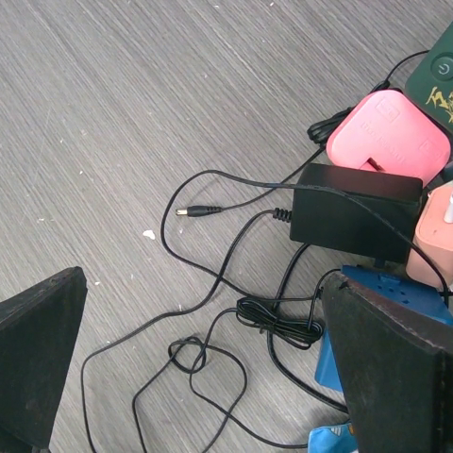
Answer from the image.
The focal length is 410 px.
1. If you removed whichever of the black adapter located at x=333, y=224 or the blue power strip is further left in the image, which would remain?
The blue power strip.
2. Were the black adapter dragged directly away from the gripper, would it drift left or right in this view?
Right.
3. Suppose the blue power strip stays put and the gripper edges left from the camera's view. Does the gap between them shrink?
No.
